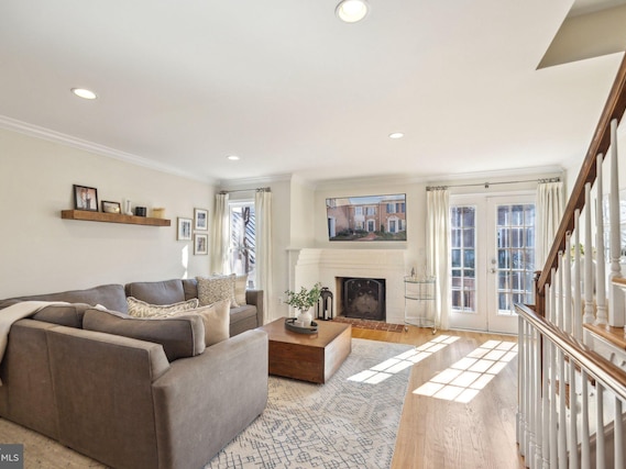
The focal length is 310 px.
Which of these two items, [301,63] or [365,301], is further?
[365,301]

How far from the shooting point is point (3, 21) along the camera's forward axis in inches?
59.3

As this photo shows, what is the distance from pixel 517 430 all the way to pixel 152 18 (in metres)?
3.27

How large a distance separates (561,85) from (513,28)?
95 cm

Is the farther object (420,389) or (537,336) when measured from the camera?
(420,389)

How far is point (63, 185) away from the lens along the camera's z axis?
313 centimetres

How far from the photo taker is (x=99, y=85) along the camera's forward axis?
7.00 feet

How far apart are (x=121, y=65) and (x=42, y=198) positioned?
75.7 inches

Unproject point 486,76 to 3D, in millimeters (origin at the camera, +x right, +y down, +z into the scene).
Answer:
(1138, -1042, 2113)

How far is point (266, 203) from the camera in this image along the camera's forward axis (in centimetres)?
504

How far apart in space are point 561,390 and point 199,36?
7.77 ft

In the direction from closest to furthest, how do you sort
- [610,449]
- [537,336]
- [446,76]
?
[610,449] → [537,336] → [446,76]

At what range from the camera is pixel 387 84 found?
2174 millimetres

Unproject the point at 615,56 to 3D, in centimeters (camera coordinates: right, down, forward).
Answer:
(177, -105, 192)

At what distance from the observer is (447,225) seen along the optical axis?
4892 mm

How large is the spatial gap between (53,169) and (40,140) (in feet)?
0.96

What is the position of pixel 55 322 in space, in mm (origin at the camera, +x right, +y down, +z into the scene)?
(-1740, 594, 2036)

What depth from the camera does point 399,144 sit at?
3506mm

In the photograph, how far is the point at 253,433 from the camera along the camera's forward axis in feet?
7.04

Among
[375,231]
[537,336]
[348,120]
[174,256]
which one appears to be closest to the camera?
[537,336]

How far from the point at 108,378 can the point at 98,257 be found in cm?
229

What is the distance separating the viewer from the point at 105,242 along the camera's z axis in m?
3.52
